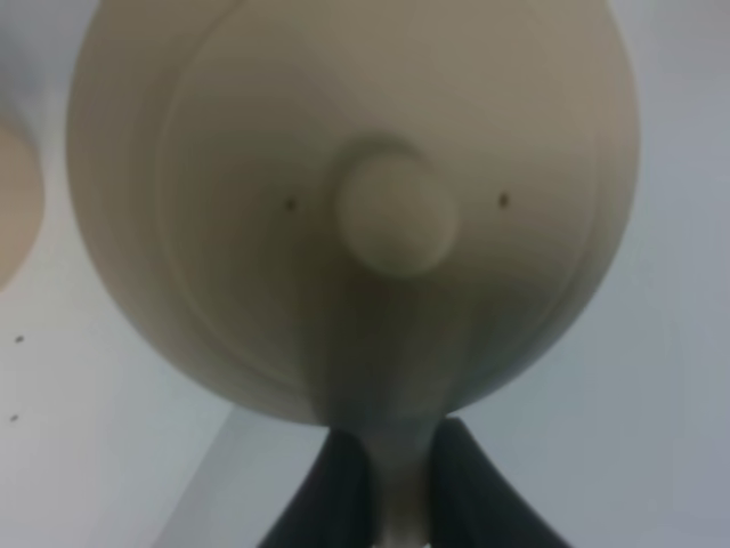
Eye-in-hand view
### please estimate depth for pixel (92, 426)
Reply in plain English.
I'd estimate 13.3 inches.

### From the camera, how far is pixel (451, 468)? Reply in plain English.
It's 3.8 inches away.

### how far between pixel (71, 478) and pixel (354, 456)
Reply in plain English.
roughly 11.7 inches

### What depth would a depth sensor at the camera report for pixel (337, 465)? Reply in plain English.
The depth is 3.9 inches.

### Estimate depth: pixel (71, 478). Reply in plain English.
Roughly 13.7 inches.

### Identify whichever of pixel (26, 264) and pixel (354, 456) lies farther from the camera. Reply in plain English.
Pixel (26, 264).

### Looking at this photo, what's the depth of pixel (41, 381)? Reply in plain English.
11.0 inches from the camera.

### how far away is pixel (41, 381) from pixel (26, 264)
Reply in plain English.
Around 2.7 inches, point to point.

